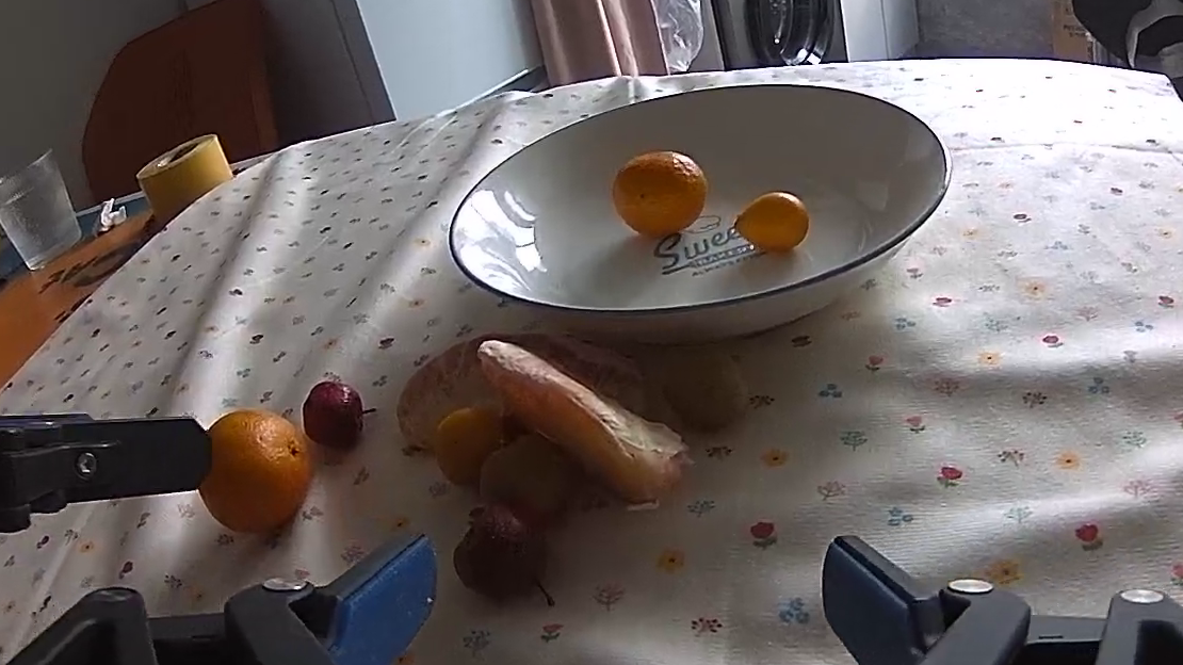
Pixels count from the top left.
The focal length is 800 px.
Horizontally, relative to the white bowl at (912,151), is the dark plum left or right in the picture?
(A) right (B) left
B
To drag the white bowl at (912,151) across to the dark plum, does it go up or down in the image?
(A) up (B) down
B
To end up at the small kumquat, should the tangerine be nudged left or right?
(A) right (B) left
B
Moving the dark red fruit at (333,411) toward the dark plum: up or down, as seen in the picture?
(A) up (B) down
B
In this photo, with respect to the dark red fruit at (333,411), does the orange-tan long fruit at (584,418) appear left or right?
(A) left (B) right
B
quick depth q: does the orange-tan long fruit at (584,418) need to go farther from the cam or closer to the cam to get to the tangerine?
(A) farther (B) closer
A
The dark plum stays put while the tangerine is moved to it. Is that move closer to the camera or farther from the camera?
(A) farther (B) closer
B
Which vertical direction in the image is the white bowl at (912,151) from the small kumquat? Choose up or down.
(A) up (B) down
A
